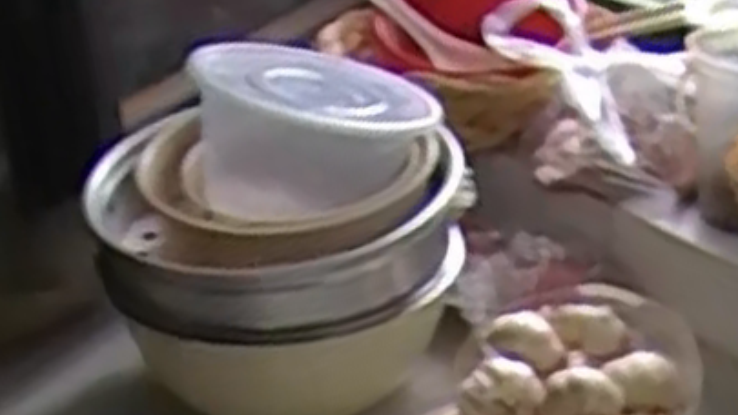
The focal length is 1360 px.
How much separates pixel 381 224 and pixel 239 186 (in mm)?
139

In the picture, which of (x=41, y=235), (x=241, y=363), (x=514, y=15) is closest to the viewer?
(x=241, y=363)

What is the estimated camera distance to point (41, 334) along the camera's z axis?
44.64 inches

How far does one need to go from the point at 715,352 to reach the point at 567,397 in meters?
0.132

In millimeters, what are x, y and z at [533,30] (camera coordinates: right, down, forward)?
(135, -147, 1118)

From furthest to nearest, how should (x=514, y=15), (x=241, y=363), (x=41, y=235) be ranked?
(x=514, y=15) > (x=41, y=235) > (x=241, y=363)

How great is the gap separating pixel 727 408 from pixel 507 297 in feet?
0.604

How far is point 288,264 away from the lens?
0.867 m

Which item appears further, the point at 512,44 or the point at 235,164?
the point at 512,44

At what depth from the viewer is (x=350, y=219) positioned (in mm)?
890

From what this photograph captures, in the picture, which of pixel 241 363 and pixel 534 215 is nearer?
pixel 241 363

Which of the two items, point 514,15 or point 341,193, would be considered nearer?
point 341,193

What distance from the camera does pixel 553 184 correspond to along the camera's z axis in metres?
1.054

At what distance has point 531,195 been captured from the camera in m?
1.069

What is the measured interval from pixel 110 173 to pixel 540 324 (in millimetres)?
334

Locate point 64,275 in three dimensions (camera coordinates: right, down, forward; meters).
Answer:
(-0.230, 0.052, 1.048)

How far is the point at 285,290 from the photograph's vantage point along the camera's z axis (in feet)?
2.863

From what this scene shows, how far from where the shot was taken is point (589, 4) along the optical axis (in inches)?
47.70

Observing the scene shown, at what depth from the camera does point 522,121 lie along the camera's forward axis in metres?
1.102

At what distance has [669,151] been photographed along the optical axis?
1.034 metres

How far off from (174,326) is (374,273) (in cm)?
13.4

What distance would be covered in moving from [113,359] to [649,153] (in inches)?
17.38

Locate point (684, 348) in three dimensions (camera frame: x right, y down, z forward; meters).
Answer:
(0.216, 0.097, 0.925)
